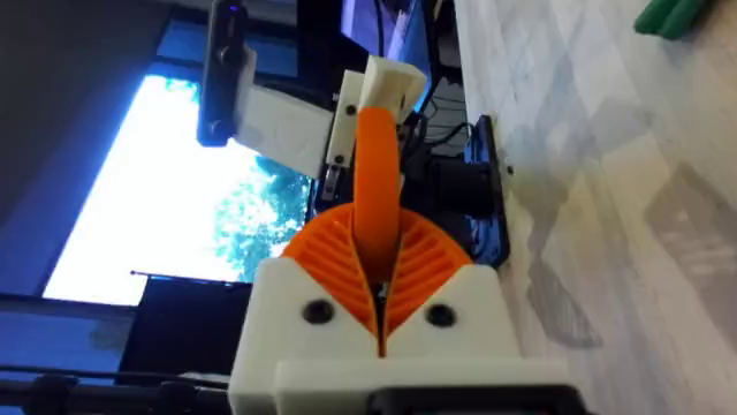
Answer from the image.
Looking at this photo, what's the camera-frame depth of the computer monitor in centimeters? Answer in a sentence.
The distance between the lens and the computer monitor is 106.0 centimetres.
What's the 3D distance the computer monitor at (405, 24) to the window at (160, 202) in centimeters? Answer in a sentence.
Taking depth into account, the computer monitor at (405, 24) and the window at (160, 202) are 218.9 centimetres apart.
